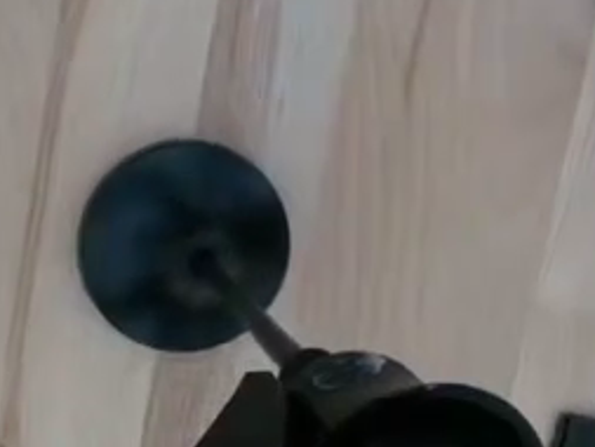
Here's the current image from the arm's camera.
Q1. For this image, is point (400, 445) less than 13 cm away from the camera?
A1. Yes

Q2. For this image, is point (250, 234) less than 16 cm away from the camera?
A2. No

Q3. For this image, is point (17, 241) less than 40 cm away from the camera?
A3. Yes

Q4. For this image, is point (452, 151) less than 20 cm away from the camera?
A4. No

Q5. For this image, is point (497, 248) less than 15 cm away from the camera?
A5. No

